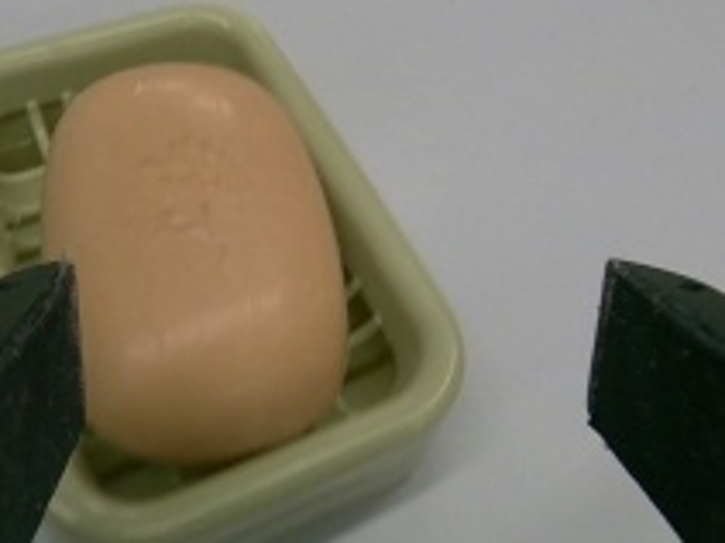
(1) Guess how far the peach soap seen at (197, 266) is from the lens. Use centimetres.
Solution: ~13.1 centimetres
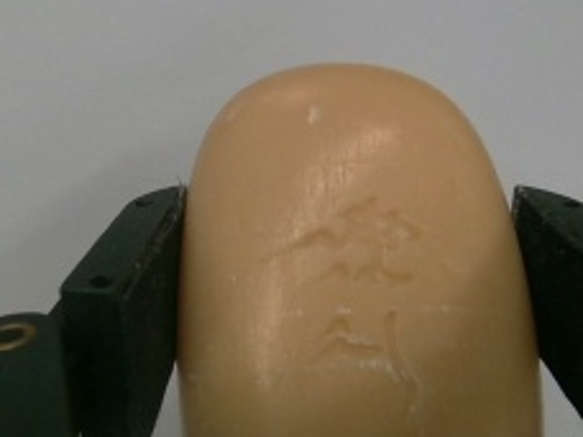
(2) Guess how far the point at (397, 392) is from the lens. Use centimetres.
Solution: ~7.3 centimetres
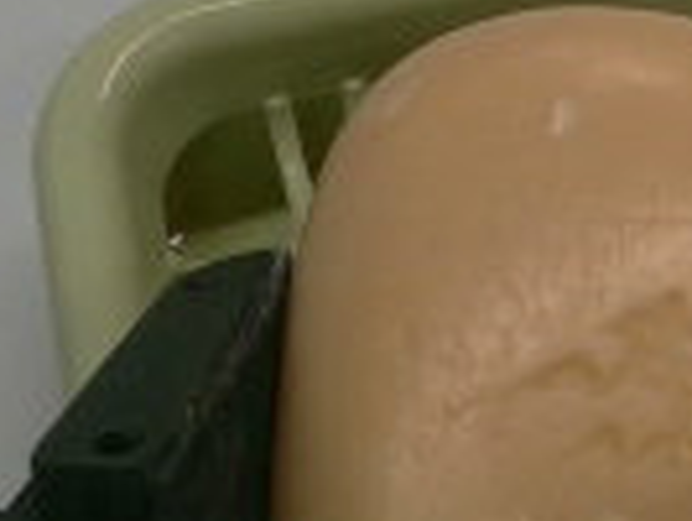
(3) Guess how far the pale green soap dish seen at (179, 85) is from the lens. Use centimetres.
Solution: ~12.5 centimetres
